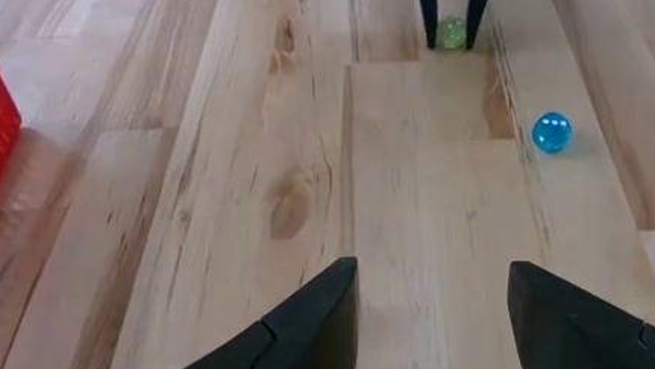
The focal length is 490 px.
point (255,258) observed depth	22.1cm.
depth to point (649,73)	25.6cm.
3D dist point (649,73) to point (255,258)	23.4cm.
